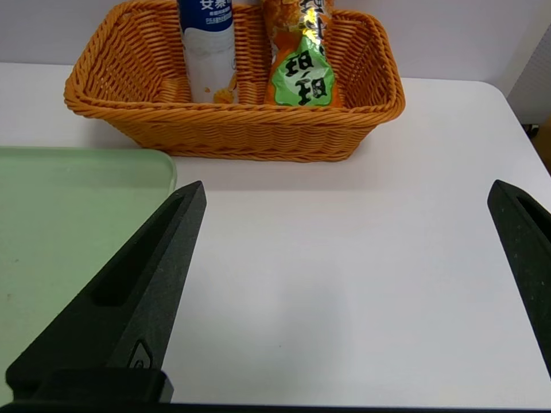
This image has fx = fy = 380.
What's the additional depth of point (103,33) compared with point (440,378)? Measure in m. Tell me briefly.

Point (103,33) sits deeper in the scene than point (440,378), by 0.131 metres.

What's the additional depth of point (511,178) compared with point (529,242)? Measure in m. Tell me briefly.

Point (511,178) sits deeper in the scene than point (529,242), by 0.294 metres.

What's the additional depth of point (412,89) compared with the white table at (345,275)? Measure in m. Tell me briefly.

Point (412,89) sits deeper in the scene than the white table at (345,275), by 0.169 metres.

What's the additional depth of point (262,230) compared with point (535,260)? Measure in m. Tell me briefly.

Point (262,230) sits deeper in the scene than point (535,260), by 0.254 metres.

